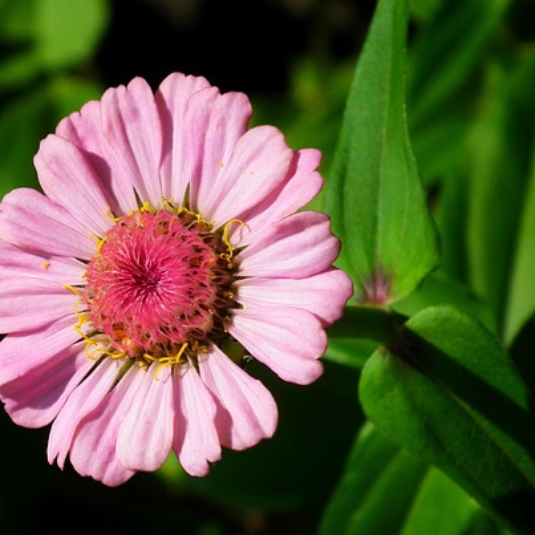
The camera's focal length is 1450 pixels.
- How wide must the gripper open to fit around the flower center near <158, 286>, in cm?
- approx. 2.2 cm
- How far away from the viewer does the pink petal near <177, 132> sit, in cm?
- approx. 20.6 cm
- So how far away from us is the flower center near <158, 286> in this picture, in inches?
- approx. 8.5 in
